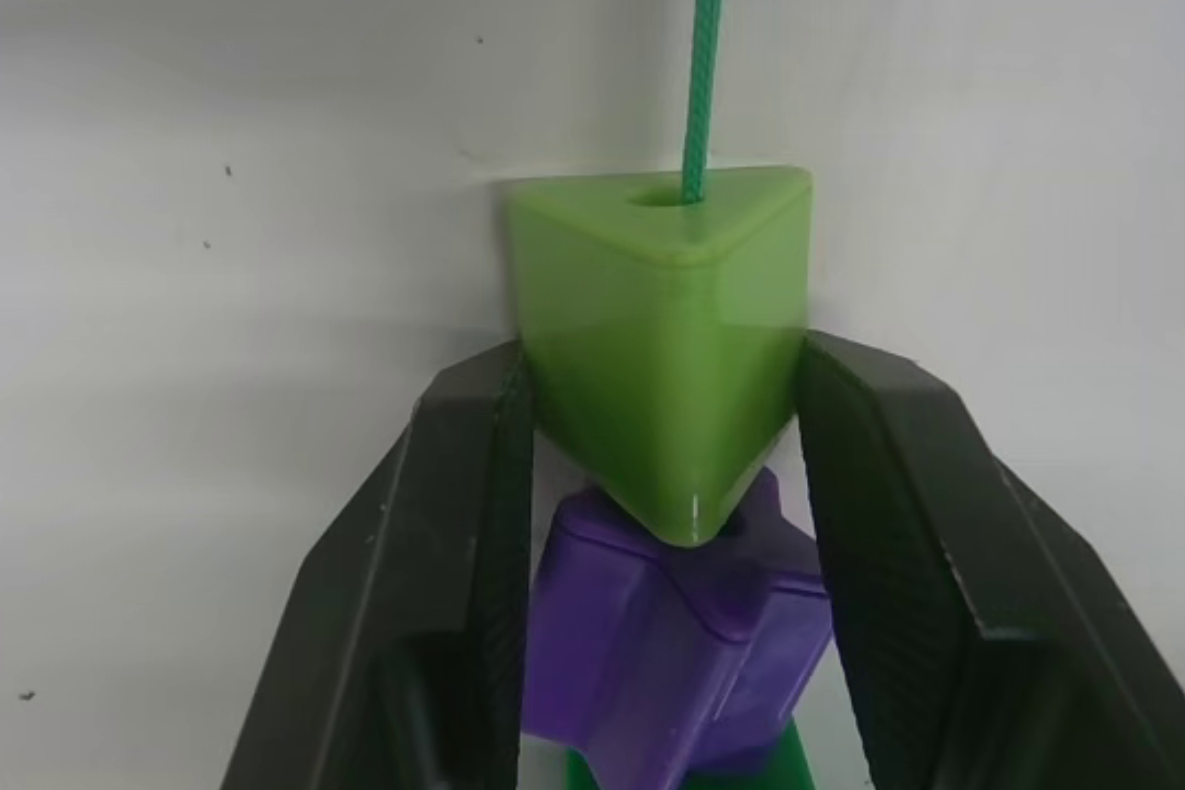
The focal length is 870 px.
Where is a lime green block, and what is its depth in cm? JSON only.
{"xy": [663, 310], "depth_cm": 7.6}
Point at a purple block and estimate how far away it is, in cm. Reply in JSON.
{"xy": [672, 657], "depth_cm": 9.2}
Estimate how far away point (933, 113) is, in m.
0.098
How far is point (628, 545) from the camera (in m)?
0.095
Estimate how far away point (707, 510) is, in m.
0.087
